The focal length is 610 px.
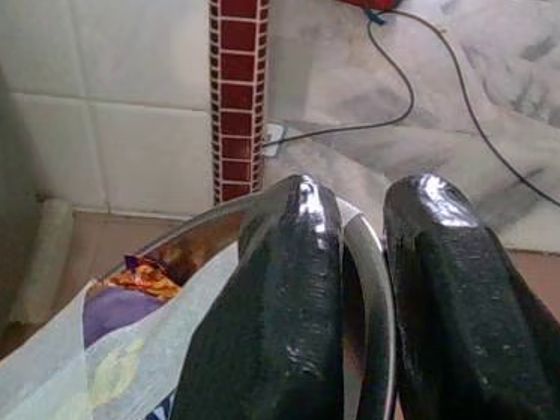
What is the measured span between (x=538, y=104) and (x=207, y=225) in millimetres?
1298

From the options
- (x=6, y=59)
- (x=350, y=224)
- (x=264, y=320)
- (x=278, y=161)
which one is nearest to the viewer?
(x=264, y=320)

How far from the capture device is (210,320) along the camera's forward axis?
0.235ft

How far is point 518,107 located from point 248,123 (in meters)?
0.726

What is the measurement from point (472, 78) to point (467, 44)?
14.1cm

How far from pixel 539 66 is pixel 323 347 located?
1522 mm

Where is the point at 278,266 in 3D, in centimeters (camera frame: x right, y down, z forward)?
(0.0, 0.6, 7.0)

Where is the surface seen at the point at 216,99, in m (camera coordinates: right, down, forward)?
(-0.086, -0.153, 0.839)

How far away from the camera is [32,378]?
161 millimetres

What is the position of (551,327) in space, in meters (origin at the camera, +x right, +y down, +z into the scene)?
(0.029, 0.013, 0.064)

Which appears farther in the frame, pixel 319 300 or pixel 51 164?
pixel 51 164

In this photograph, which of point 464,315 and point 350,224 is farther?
point 350,224

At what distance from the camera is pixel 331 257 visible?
0.074 m

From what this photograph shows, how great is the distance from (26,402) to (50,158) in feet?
2.749

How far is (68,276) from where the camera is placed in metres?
0.952

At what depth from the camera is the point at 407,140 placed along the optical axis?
3.944 ft

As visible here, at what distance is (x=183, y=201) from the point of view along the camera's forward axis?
100.4 cm

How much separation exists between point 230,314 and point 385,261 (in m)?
0.033

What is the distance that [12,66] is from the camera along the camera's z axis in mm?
808

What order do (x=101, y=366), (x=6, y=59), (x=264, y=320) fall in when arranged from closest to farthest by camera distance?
1. (x=264, y=320)
2. (x=101, y=366)
3. (x=6, y=59)

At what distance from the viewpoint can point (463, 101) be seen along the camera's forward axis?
1.298 m

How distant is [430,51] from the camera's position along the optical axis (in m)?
1.414

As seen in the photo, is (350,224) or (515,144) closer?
(350,224)
